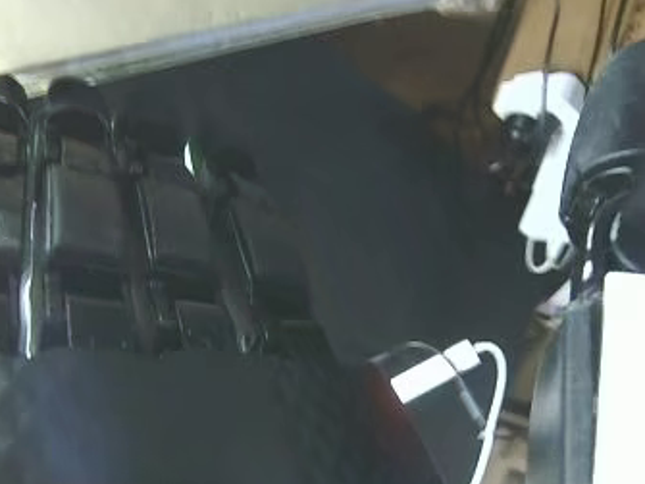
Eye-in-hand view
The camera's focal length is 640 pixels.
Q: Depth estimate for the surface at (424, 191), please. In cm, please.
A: 93.3 centimetres
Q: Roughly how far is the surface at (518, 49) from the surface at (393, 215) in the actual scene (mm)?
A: 267 millimetres
